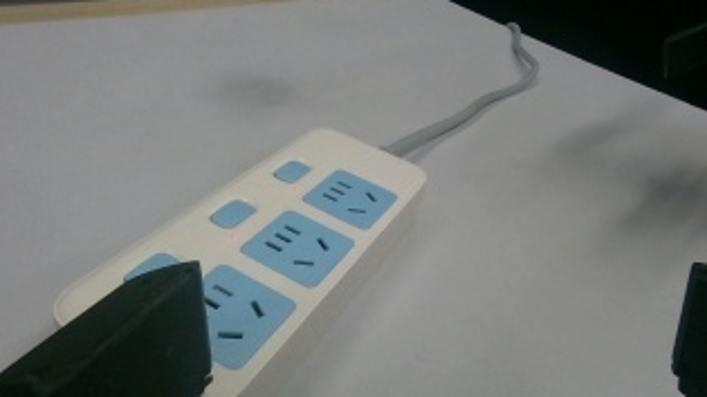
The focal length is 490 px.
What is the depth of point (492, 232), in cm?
27.7
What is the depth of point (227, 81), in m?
0.35
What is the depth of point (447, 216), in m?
0.28
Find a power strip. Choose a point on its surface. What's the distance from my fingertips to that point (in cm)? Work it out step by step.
Where the fingertips would meet: at (436, 279), depth ≈ 11.4 cm
Power strip: at (288, 236), depth ≈ 20.0 cm
Ahead = object depth - fingertip depth = 20.0 - 11.4 = 8.6 cm
Right of the fingertips ≈ -5.3 cm
Down from the fingertips ≈ -1.2 cm
Distance = √(ahead² + right² + down²) = √(8.6² + (-5.3)² + (-1.2)²) = 10.2 cm
